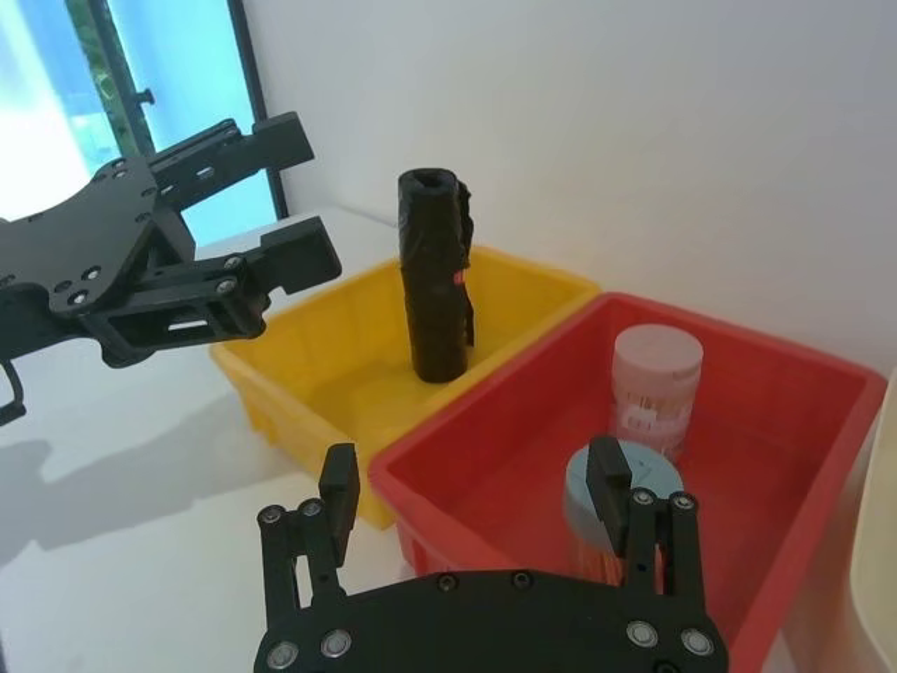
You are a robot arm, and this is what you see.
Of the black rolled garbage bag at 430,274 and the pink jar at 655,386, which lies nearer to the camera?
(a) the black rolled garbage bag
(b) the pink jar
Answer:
(b) the pink jar
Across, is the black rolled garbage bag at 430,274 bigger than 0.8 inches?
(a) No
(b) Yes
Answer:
(b) Yes
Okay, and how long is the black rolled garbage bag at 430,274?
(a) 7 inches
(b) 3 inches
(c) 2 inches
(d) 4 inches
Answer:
(a) 7 inches
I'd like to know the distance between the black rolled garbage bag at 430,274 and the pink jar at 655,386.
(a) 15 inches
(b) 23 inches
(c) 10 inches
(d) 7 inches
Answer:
(d) 7 inches
